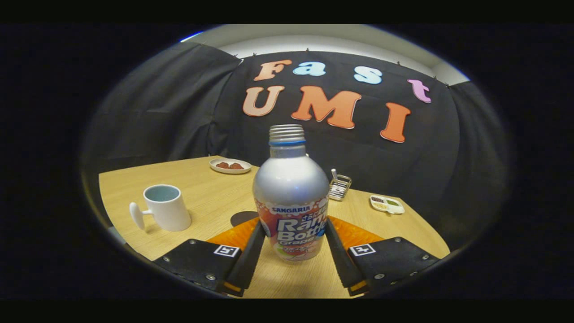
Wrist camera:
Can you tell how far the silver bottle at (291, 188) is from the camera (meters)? It's 0.096m away.
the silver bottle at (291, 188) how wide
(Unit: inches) The silver bottle at (291, 188): about 2.2in.
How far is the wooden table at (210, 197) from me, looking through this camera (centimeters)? Maybe 38.1cm.
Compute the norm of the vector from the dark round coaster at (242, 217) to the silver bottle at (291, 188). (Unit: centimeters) About 29.1cm, straight-line.
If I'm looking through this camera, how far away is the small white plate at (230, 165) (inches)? Roughly 26.7in from the viewpoint.
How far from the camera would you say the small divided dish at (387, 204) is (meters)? Looks like 0.548m.
